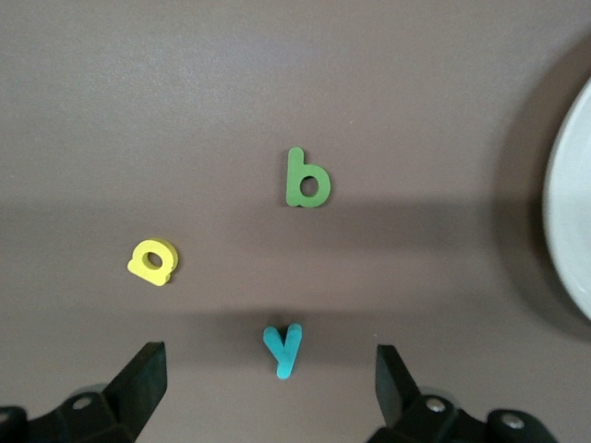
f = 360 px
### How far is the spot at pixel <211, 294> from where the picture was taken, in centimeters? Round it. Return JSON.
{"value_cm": 22}

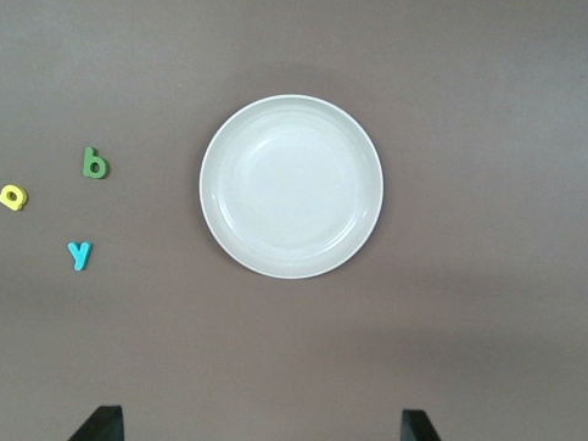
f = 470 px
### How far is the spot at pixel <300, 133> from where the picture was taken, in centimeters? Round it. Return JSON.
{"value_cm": 52}

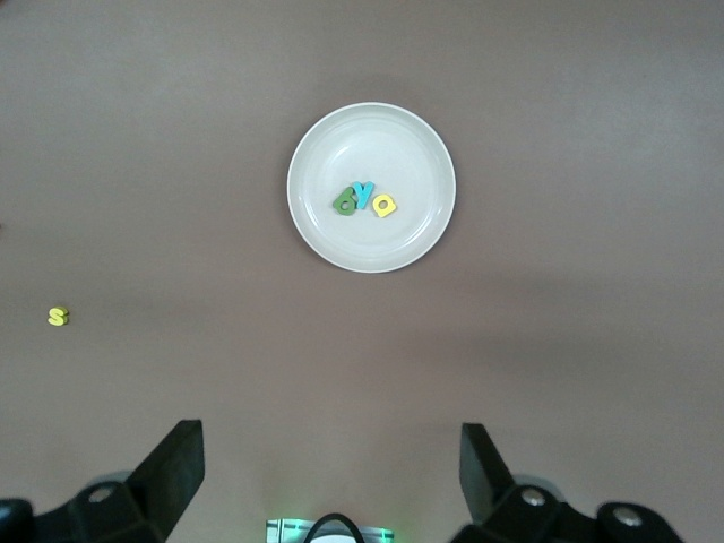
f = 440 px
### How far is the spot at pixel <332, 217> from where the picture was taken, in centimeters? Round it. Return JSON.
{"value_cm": 54}

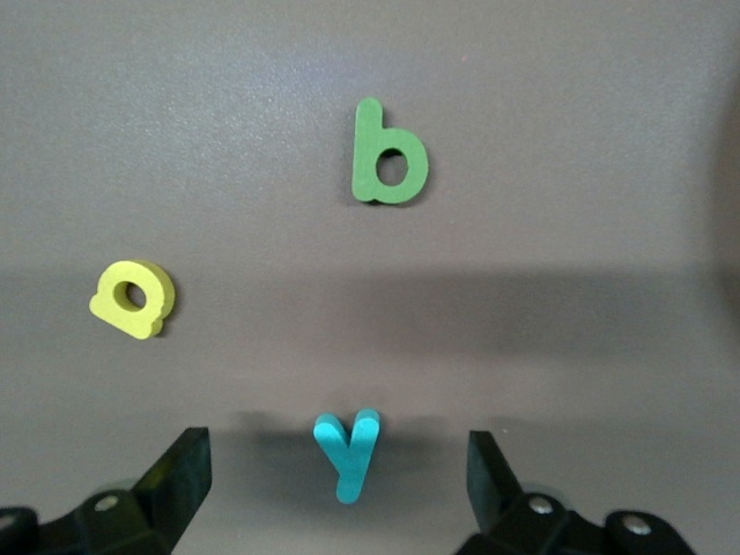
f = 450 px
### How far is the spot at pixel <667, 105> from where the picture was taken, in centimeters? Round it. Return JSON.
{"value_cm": 14}

